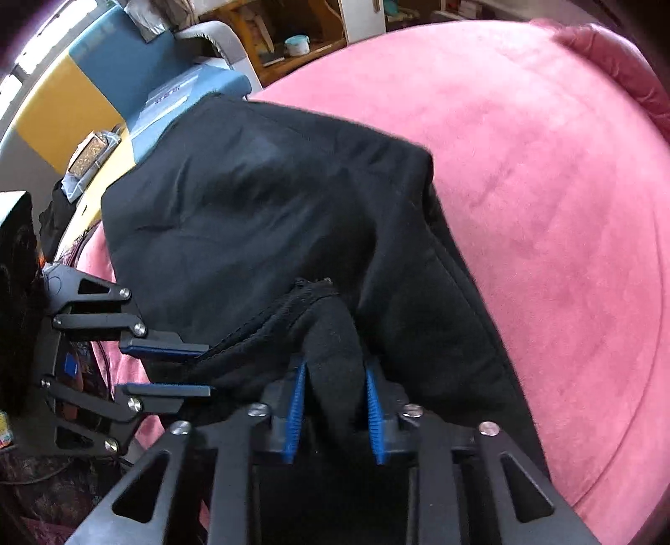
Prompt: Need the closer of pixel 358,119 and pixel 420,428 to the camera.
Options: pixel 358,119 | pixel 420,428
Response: pixel 420,428

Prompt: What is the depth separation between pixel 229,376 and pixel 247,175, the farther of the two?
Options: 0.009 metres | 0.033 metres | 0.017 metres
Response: 0.033 metres

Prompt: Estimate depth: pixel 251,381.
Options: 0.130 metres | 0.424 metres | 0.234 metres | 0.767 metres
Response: 0.130 metres

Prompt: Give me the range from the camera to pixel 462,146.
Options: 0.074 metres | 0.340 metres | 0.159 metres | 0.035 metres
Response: 0.159 metres

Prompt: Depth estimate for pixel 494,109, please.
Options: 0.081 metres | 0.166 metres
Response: 0.166 metres

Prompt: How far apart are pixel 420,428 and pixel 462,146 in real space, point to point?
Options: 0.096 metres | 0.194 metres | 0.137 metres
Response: 0.194 metres

